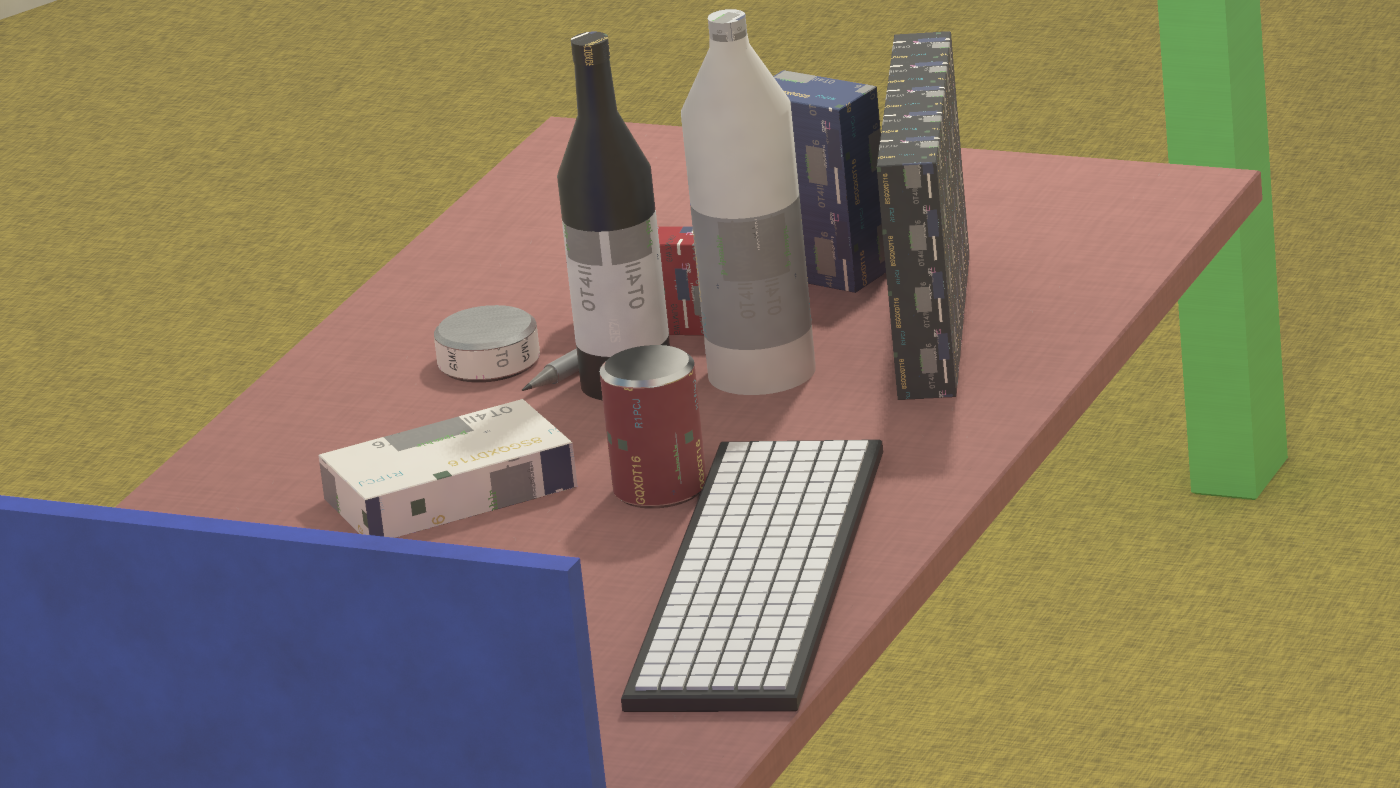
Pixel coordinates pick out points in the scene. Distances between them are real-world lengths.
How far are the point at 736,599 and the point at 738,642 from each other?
72mm

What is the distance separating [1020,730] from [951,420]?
1.52 metres

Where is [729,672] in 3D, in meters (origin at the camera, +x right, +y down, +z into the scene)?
(0.022, 0.203, 4.466)

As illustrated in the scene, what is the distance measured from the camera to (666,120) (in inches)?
314.30

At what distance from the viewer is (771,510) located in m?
4.71

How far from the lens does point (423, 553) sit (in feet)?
13.34

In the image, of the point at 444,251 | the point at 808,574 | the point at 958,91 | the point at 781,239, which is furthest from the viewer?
the point at 958,91

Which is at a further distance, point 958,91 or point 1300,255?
point 958,91

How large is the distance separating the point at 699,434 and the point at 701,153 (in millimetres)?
246

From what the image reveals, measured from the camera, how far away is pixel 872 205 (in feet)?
16.77

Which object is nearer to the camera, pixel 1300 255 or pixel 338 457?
pixel 338 457

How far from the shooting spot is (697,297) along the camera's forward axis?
16.572 ft

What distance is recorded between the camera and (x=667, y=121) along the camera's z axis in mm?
7980

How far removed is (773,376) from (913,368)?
0.12 metres

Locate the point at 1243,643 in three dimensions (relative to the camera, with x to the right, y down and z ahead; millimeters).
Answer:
(575, 264, 6475)

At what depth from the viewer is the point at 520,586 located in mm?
4043

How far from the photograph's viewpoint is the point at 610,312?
4928 millimetres

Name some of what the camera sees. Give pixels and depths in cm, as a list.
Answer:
- keyboard (754,578): 460.4 cm
